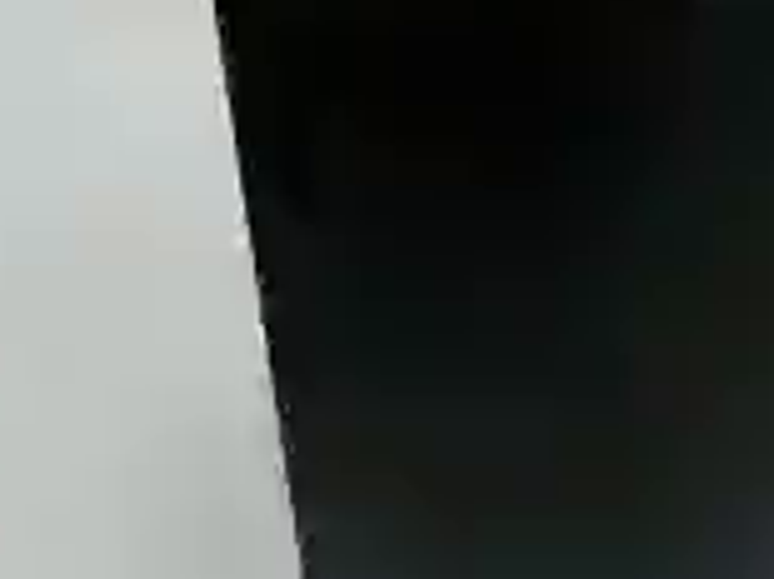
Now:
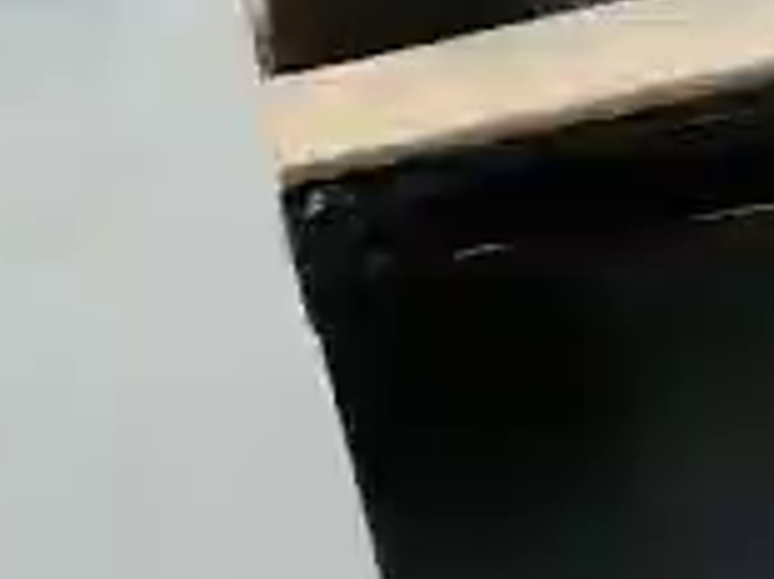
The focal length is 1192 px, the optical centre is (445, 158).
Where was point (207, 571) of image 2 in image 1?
[185, 305]
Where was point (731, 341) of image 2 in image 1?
[519, 7]
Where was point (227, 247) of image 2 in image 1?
hidden
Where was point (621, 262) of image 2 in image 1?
out of view
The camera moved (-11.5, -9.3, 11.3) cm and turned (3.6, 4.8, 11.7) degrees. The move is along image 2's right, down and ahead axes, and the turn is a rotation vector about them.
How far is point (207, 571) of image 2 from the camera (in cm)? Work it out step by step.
In image 1: (185, 305)
Lens distortion: small
Corrected for the turn = (185, 305) rotated by (-3.6, -4.8, -11.7) degrees = (120, 447)
Disparity in y = 447 - 571 = -124 px
Pixels from centre = 447 - 158 = 289 px
Depth = (focal length * move down - pixels from centre * move ahead) / disparity = (1192 * (-9.3) - 289 * 11.3) / (-124) = (-11085.6 - 3265.7) / (-124) = -14351.3 / (-124) = 115.7 cm
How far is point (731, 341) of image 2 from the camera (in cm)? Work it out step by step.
In image 1: (519, 7)
Lens distortion: small
Corrected for the turn = (519, 7) rotated by (-3.6, -4.8, -11.7) degrees = (395, 81)
Disparity in x = 395 - 731 = -336 px
Pixels from centre = 395 - 445 = -50 px
Depth = (focal length * move right - pixels from centre * move ahead) / disparity = (1192 * (-11.5) - (-50) * 11.3) / (-336) = (-13708 - (-565)) / (-336) = -13143 / (-336) = 39.1 cm
